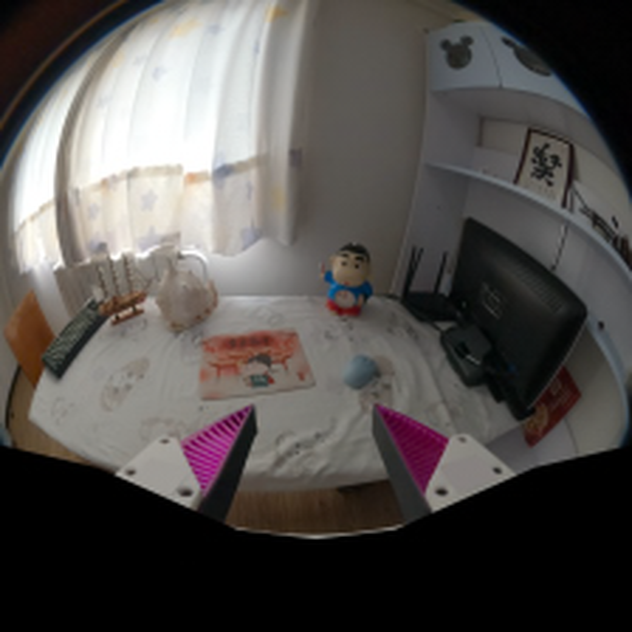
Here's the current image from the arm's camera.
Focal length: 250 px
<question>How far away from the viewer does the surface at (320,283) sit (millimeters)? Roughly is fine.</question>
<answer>1085</answer>
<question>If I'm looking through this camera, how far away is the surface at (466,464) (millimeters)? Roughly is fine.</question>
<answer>72</answer>
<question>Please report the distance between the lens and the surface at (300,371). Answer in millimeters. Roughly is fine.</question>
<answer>574</answer>
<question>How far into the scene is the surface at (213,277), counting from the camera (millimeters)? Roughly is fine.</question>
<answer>998</answer>
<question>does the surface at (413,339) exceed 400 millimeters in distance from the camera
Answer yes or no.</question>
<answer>yes</answer>
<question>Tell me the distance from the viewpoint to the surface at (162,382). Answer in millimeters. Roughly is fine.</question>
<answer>476</answer>
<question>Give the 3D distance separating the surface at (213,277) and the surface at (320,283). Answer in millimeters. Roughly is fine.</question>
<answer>473</answer>
